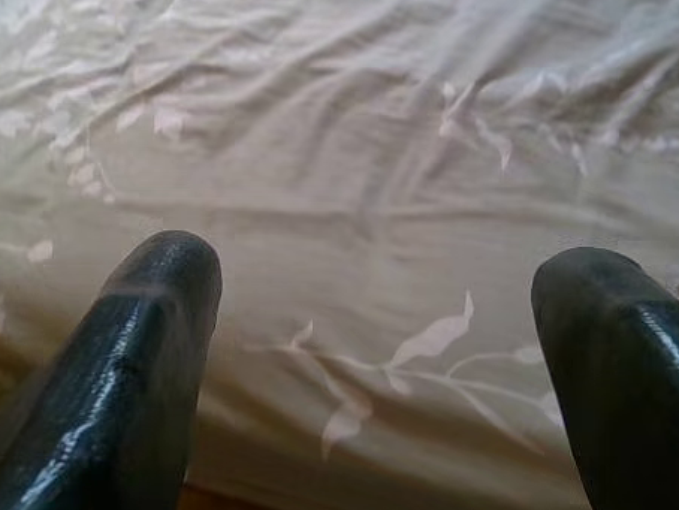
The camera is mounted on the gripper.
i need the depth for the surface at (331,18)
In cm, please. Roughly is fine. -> 56 cm.
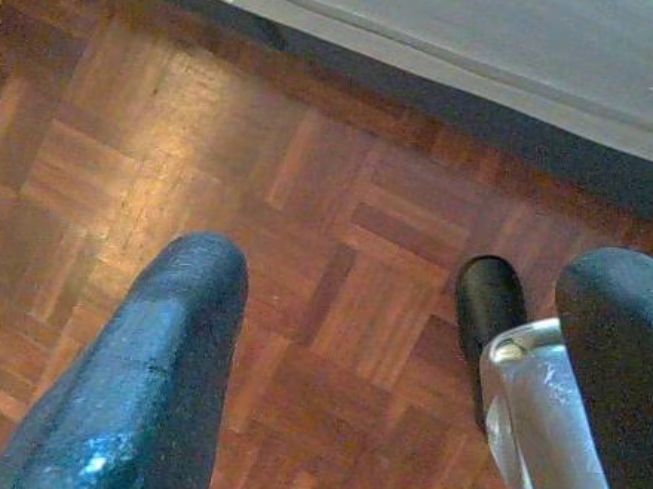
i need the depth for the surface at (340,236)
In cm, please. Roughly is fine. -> 68 cm.
